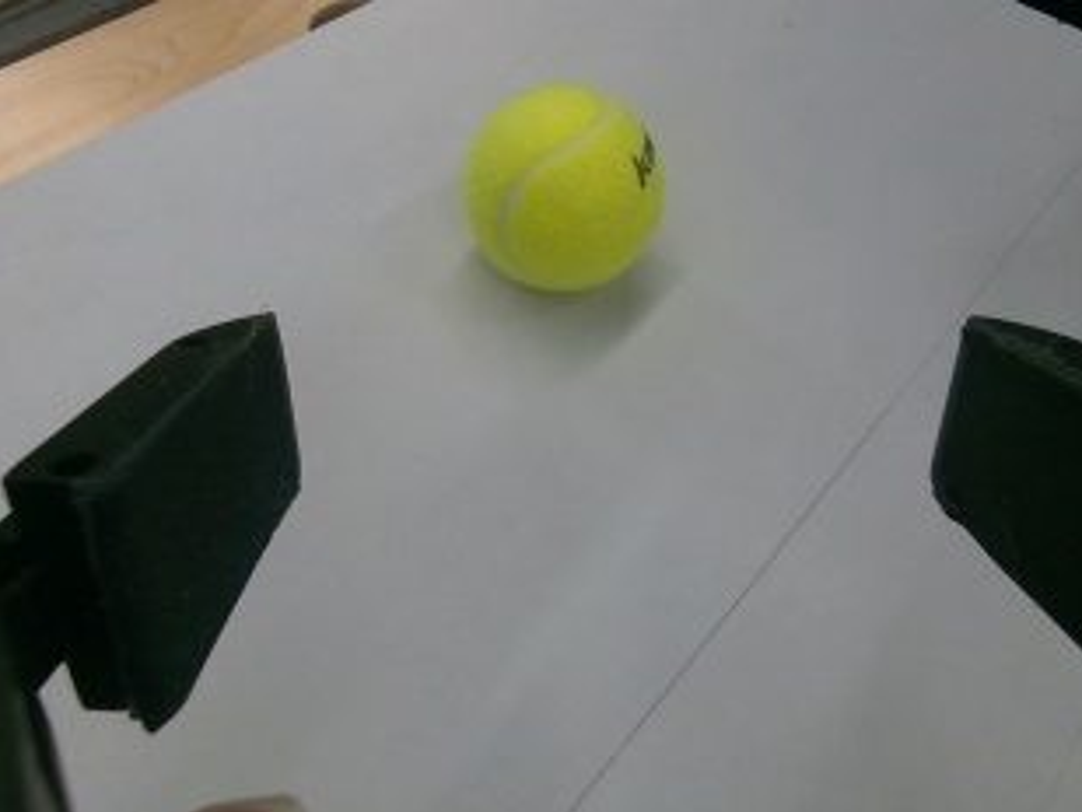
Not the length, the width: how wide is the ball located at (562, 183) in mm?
That'd be about 63 mm.
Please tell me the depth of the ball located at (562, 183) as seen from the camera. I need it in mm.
226 mm from the camera.
